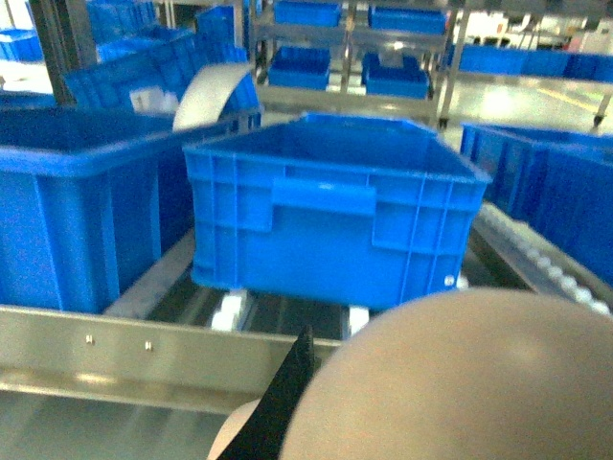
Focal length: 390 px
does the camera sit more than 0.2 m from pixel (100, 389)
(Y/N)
Y
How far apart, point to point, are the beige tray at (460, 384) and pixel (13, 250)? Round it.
0.42 m
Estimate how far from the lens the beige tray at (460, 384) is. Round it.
0.07 m
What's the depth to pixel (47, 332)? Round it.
0.37 m
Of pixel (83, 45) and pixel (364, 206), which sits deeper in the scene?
pixel (83, 45)
